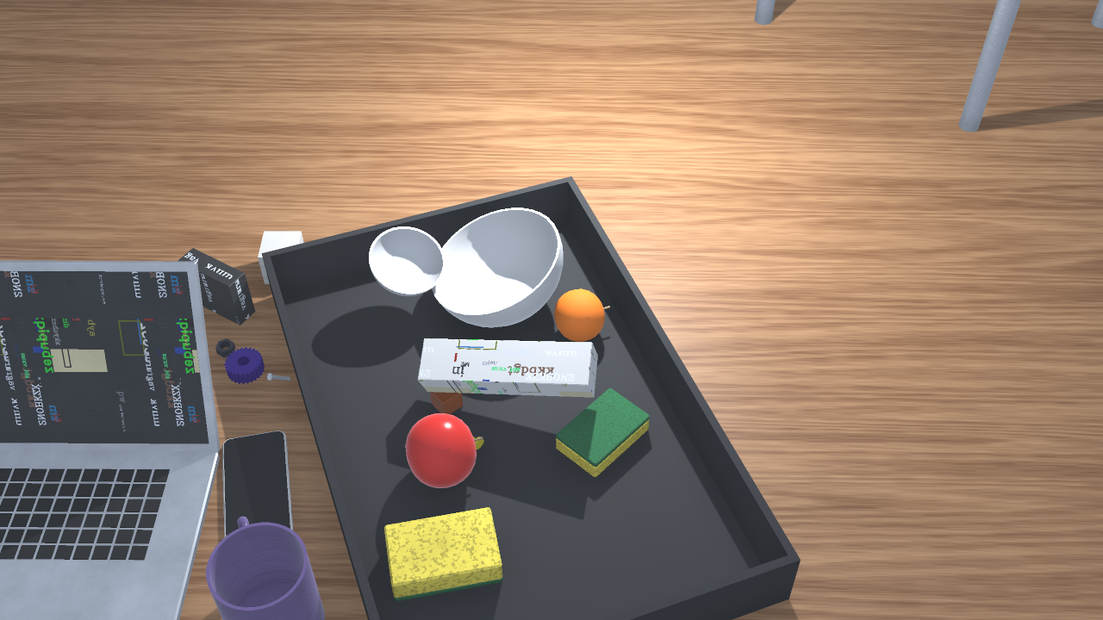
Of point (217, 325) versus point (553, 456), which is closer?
point (553, 456)

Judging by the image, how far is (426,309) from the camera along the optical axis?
1429mm

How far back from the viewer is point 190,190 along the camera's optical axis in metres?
1.586

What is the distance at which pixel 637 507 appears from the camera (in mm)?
1232

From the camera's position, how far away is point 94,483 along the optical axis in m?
1.244

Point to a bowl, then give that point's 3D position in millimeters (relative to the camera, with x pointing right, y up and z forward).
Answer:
(407, 261), at (-175, 59, 1404)

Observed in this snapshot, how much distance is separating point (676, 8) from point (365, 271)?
755mm

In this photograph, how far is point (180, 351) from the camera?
1.226 meters

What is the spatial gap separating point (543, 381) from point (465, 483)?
13.9 cm

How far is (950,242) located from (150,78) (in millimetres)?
1185

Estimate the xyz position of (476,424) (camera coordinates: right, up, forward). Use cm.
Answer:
(-8.4, -12.9, 130.8)

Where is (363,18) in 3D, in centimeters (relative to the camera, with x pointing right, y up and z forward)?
(-30.4, 47.0, 187.2)

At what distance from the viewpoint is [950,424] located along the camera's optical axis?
131.0cm

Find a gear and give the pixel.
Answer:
(244, 365)

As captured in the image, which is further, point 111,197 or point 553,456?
point 111,197

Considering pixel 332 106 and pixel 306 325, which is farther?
pixel 332 106

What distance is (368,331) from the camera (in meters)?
1.405

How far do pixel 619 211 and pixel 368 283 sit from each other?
0.349 meters

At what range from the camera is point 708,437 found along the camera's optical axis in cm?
123.4
